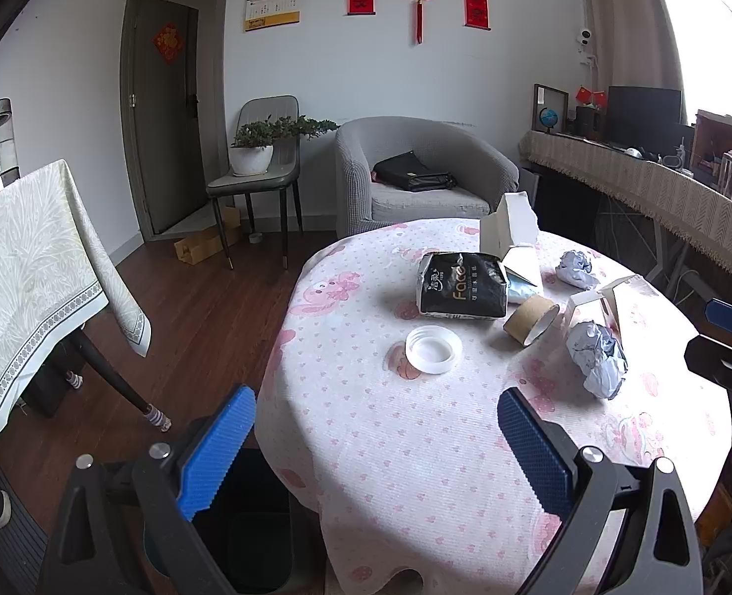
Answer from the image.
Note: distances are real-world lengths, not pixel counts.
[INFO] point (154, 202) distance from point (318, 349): 2.443 metres
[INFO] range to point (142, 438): 0.629 metres
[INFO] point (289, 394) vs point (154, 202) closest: Point (289, 394)
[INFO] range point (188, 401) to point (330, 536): 0.833 metres
